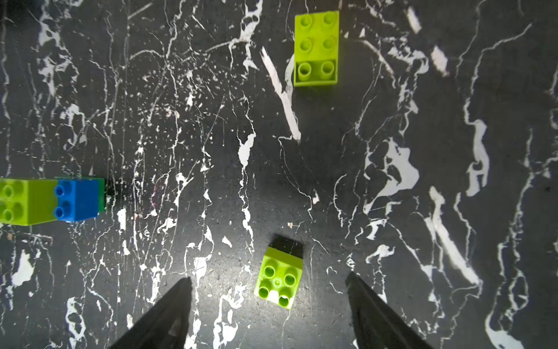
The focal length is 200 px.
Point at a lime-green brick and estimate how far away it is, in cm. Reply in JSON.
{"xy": [316, 27], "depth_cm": 14.3}
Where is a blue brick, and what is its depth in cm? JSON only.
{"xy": [76, 193], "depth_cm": 16.1}
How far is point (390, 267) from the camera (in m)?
0.157
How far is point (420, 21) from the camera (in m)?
0.150
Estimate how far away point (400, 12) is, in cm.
15.2
